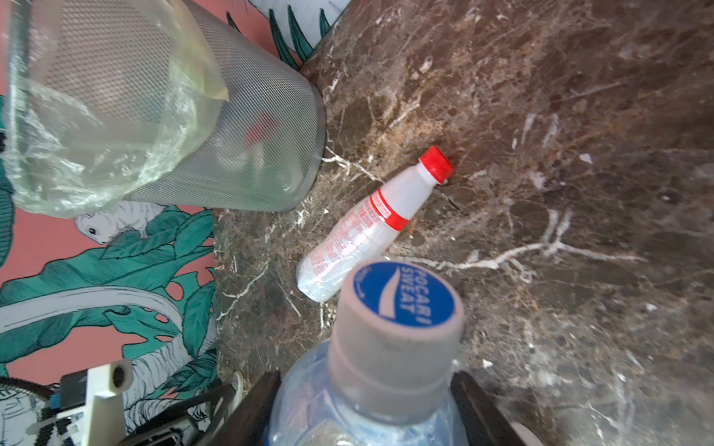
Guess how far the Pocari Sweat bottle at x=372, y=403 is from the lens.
6.1 cm
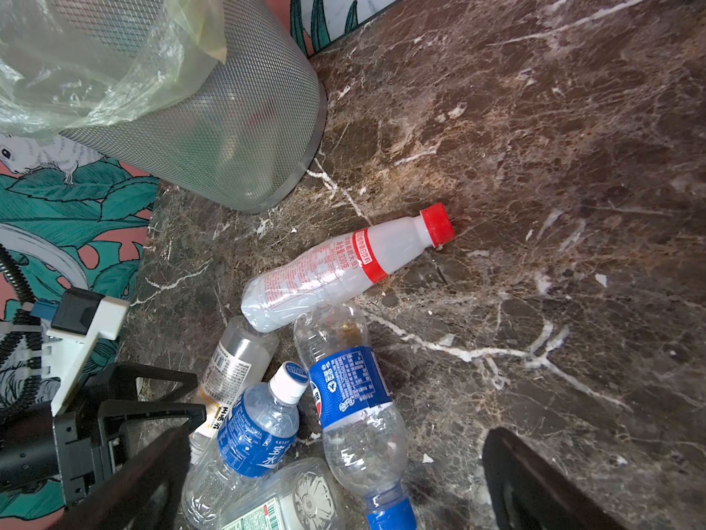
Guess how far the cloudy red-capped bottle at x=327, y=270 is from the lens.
25.4 cm
